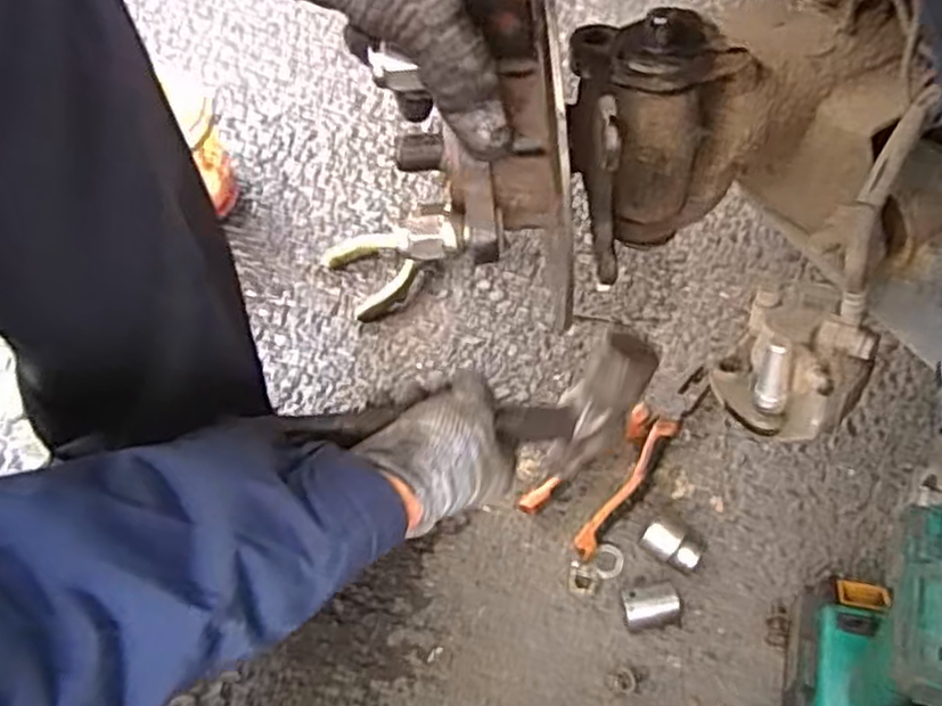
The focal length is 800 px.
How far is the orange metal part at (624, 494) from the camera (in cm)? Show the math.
Opposite edges: (672, 419), (578, 555)
Physical size ~ 12.9 cm
Size in pixels = sqrt((672 - 578)**2 + (555 - 419)**2) = 165 px
Distance from the camera = focal length * physical size / size in pixels = 800 * 12.9 / 165 = 62.5 cm
